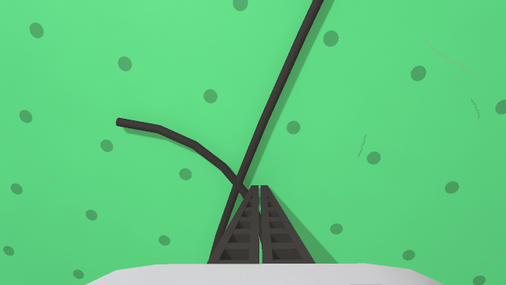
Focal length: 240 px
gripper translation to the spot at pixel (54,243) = 130 millimetres left, then 41 millimetres down, then 5 millimetres forward
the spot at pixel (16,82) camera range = 127 millimetres
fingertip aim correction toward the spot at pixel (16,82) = 130 millimetres left, then 57 millimetres up
